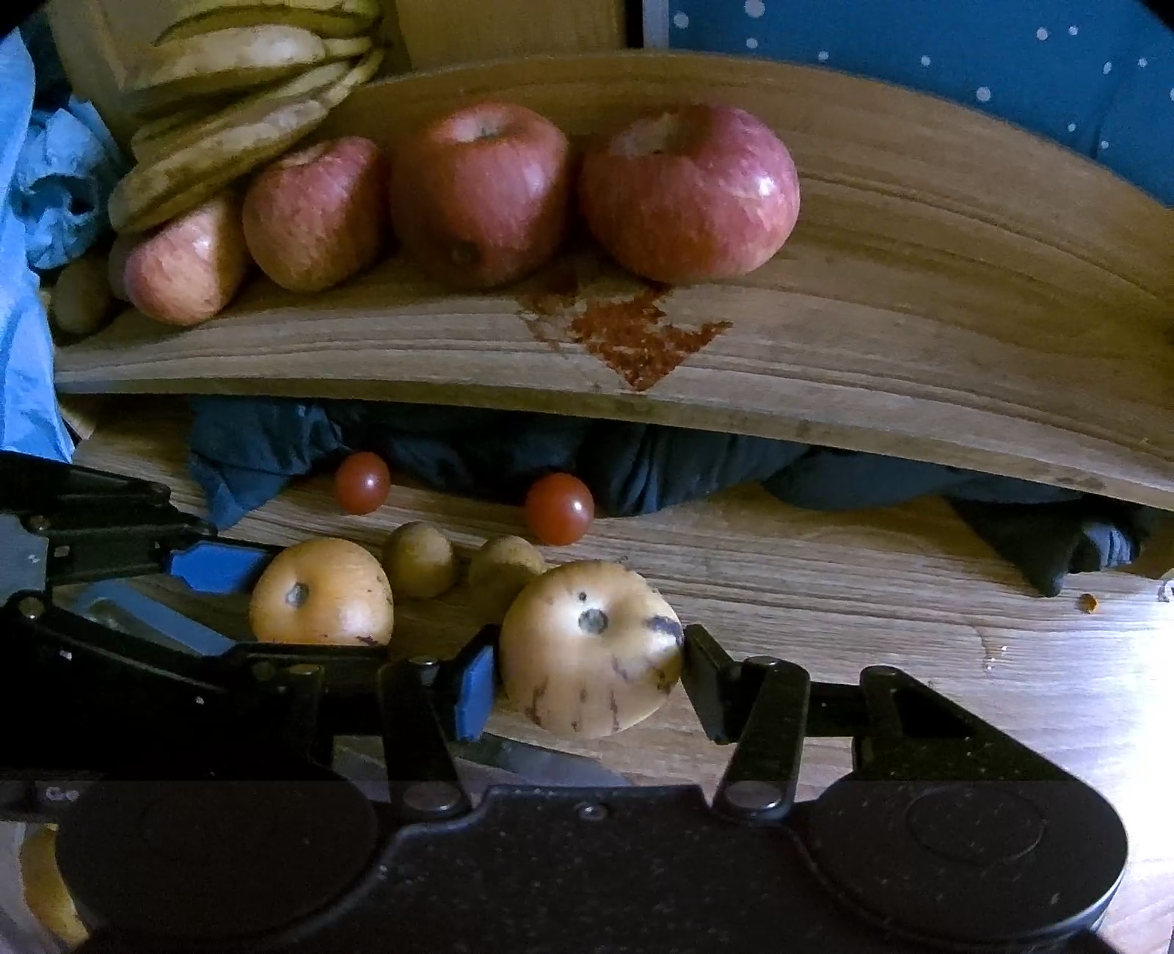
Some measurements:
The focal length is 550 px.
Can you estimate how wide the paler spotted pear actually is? 4 cm
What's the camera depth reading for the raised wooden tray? 15 cm
